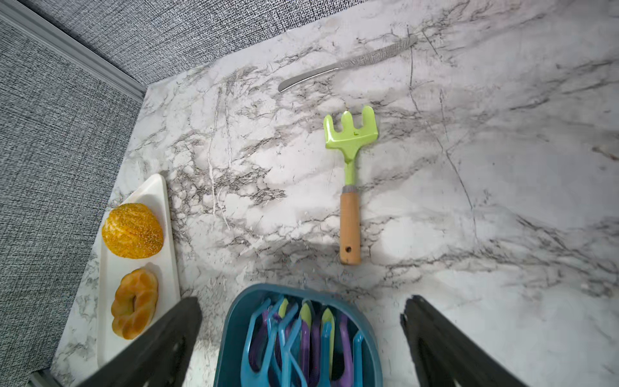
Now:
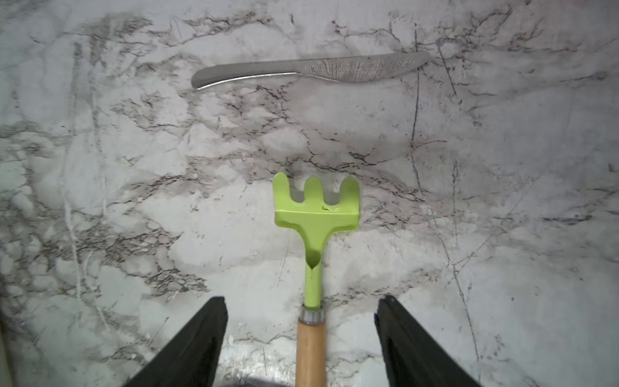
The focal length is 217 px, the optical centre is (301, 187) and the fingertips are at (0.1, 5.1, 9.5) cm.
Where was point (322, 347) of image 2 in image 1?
[355, 206]
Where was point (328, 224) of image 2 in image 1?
[358, 143]
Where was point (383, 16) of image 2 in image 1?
[387, 27]
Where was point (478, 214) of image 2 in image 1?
[461, 117]
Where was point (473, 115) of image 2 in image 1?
[450, 61]
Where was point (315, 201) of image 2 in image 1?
[349, 129]
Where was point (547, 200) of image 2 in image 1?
[511, 97]
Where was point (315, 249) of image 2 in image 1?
[350, 158]
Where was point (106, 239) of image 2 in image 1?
[230, 179]
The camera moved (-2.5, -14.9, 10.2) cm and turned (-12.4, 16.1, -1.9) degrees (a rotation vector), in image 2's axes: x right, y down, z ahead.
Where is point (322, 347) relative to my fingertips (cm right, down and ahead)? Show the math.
Match in image 1: (355, 206)
Lens distortion: small
With the camera's turn undone = (355, 206) rotated by (12.4, -16.1, 1.9) degrees = (293, 159)
Disparity in y = 159 - 347 = -188 px
Pixels from centre = 159 - 187 = -28 px
Depth = (focal length * move down - pixels from centre * move ahead) / disparity = (217 * (-14.9) - (-28) * 10.2) / (-188) = (-3233.3 - (-285.6)) / (-188) = -2947.7 / (-188) = 15.7 cm
Right of the camera ≈ 1.5 cm
Down from the camera ≈ 10.8 cm
From the fingertips = (right, down, depth) - fingertips = (1.5, 10.8, 15.7) - (0.1, 5.1, 9.5) = (1.4, 5.7, 6.2) cm
Between the fingers? no
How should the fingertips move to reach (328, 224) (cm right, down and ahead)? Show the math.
Match in image 1: (358, 143)
Lens distortion: small
With the camera's turn undone = (358, 143) rotated by (12.4, -16.1, 1.9) degrees = (300, 94)
Disparity in y = 94 - 224 = -130 px
Pixels from centre = 94 - 187 = -93 px
Depth = (focal length * move down - pixels from centre * move ahead) / disparity = (217 * (-14.9) - (-93) * 10.2) / (-130) = (-3233.3 - (-948.6)) / (-130) = -2284.7 / (-130) = 17.6 cm
Right of the camera ≈ 2.2 cm
Down from the camera ≈ 2.8 cm
From the fingertips = (right, down, depth) - fingertips = (2.2, 2.8, 17.6) - (0.1, 5.1, 9.5) = (2.1, -2.3, 8.1) cm
Between the fingers? no
